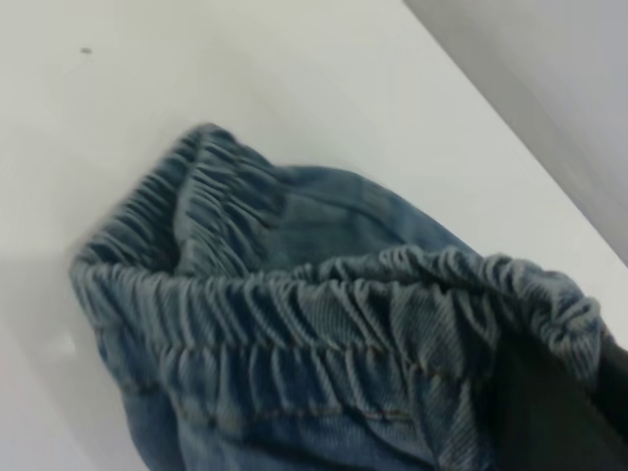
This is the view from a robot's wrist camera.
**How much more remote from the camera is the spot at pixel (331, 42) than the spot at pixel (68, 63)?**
Around 75 millimeters.

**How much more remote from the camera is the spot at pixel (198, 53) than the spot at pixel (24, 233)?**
Around 56 millimeters.

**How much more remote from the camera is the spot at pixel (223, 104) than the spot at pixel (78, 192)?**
Around 43 millimeters.

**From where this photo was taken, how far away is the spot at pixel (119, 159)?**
Around 218 millimeters.

